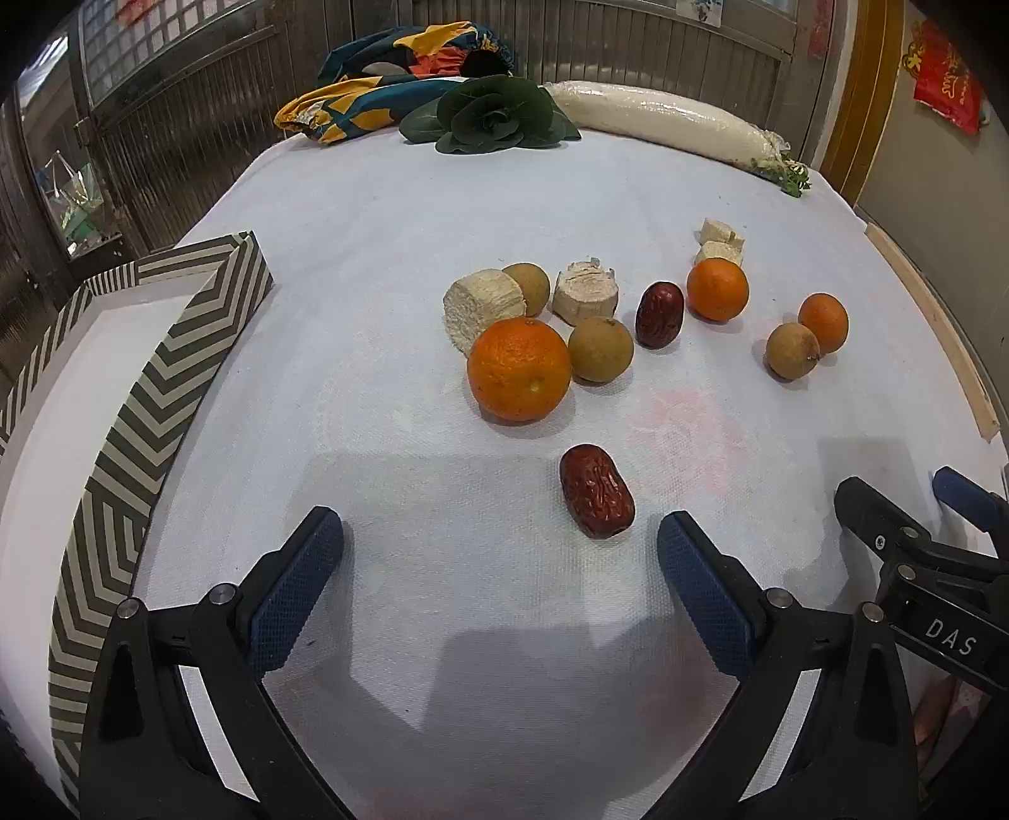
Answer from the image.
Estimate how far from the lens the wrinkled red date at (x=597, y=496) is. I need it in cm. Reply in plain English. The range from the camera to the wrinkled red date at (x=597, y=496) is 10.4 centimetres.
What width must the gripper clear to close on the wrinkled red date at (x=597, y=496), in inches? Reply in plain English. The width of the wrinkled red date at (x=597, y=496) is 0.7 inches.
